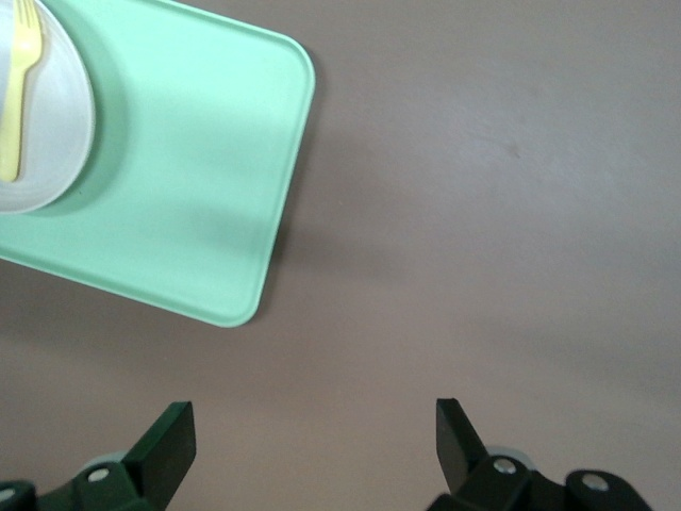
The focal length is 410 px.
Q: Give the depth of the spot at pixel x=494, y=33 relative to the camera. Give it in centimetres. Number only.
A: 31.7
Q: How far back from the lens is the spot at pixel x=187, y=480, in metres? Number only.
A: 0.460
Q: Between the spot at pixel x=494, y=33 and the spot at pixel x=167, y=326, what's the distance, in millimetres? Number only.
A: 392
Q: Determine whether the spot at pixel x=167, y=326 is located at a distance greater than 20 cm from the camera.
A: yes
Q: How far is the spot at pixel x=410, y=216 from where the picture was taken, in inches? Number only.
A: 14.2
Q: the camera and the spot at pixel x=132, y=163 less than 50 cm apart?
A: yes
